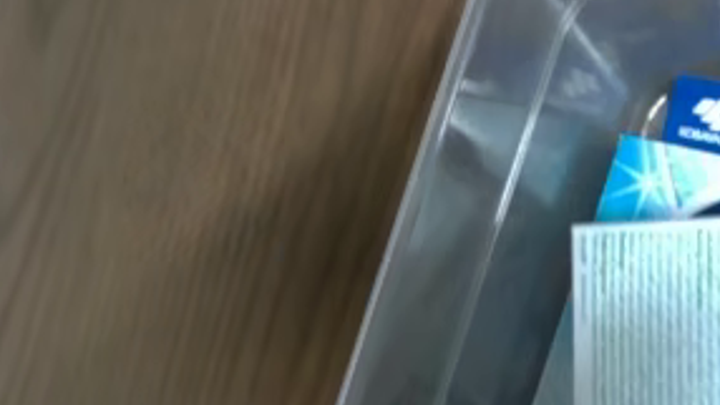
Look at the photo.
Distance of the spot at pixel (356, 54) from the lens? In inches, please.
That's 12 inches.

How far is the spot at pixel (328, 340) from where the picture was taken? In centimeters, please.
Roughly 29 centimeters.

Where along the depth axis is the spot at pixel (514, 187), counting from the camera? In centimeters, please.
Somewhere near 19 centimeters.

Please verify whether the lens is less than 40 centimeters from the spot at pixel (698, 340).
Yep

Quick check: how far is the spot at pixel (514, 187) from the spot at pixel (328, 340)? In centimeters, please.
13 centimeters or so.

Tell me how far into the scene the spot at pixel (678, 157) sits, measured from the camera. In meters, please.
0.20 meters from the camera.

